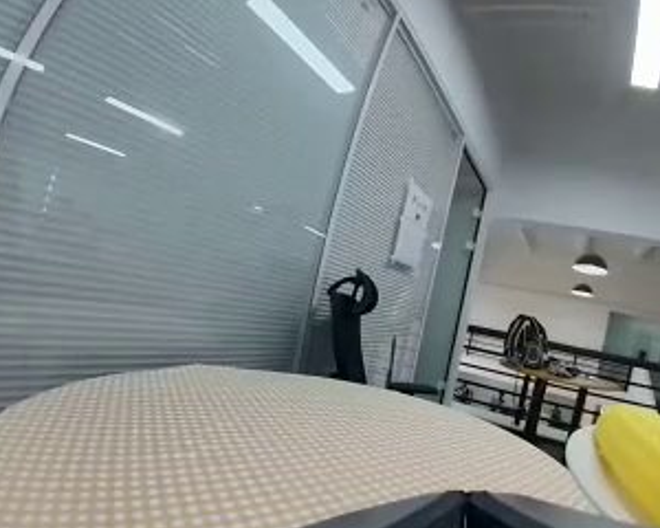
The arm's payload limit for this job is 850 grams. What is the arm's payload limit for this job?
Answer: The payload limit is 850 grams.
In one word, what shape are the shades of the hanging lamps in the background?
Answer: Dome
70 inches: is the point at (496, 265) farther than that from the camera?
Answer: Yes.
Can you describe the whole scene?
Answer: A table with a checkered cover fills the foreground, with a yellow object on something white at the right edge. Behind it is a glass partition with horizontal blinds and a black high-backed chair. Further back on the right, a dark bag sits on another table near black railings, with dome-shaped lamps hanging above.
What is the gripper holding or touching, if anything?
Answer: The gripper doesn't appear to be holding anything.
